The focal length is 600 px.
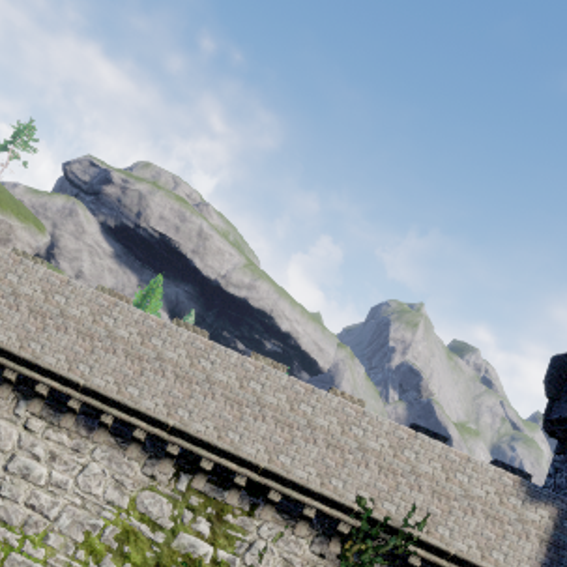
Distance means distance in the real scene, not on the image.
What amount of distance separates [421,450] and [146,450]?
7478mm

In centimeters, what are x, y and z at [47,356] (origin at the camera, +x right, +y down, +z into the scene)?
(-657, 208, 1583)

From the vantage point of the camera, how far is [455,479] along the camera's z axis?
16.1 metres

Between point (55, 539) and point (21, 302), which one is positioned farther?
point (21, 302)

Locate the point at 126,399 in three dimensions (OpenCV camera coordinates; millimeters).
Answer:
(-4348, 3232, 15750)

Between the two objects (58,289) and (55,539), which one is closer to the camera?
(55,539)

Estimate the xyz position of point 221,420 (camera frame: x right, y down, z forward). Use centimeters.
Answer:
(-174, 378, 1589)

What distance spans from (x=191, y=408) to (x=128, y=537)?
3846 mm

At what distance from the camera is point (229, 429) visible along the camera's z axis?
15.8 meters

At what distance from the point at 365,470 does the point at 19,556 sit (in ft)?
31.2

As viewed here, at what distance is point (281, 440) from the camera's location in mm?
15912

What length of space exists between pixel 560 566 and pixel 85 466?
12809 mm

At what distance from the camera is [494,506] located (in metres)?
16.1

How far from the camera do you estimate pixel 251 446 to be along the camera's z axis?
15779 mm

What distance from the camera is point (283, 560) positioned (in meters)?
15.5

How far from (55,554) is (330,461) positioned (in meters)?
7.77

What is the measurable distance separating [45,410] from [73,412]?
2.78 ft

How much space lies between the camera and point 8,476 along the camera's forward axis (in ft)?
50.0

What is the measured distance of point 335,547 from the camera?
15.6 m

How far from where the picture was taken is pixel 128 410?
1571cm
